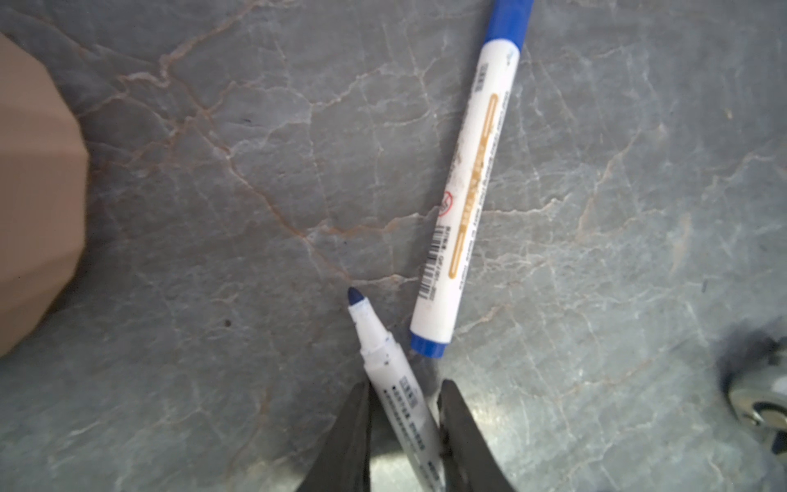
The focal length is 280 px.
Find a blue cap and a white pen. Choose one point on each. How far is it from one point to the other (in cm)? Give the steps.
Blue cap: pixel (509, 19), depth ≈ 9.6 cm
White pen: pixel (386, 366), depth ≈ 8.9 cm
Gap across the image ≈ 11.7 cm
Depth gap = 9.6 - 8.9 = 0.7 cm
Distance = √(gap across the image² + depth gap²) = √(11.7² + 0.7²) = 11.7 cm
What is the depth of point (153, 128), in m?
0.088
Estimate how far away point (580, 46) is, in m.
0.113
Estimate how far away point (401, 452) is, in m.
0.068
